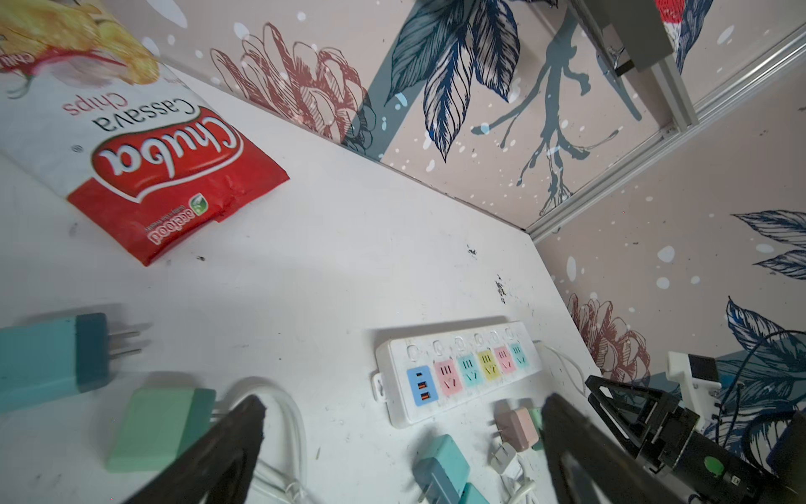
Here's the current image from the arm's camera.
Were the plug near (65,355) exchanged with an item placed at the very middle of the picture, in which direction, right or left, would the plug be carried?
Answer: right
Are both of these false from the camera's view: 'the power strip is left of the gripper' and 'the gripper is right of the power strip'?
Answer: yes
To close the gap between the power strip and the plug by moving only the plug, which way should the arm slide it in the image, right or left?
Answer: right
If a depth image from this camera shows near things brighter, would the power strip appear brighter than the plug?
Answer: no
Would the power strip need a longer hook than the plug to pull it in to the camera?
Answer: yes
Would nudging the camera rightward bring the red chips bag near (107,128) closer to the middle of the view?
Answer: no
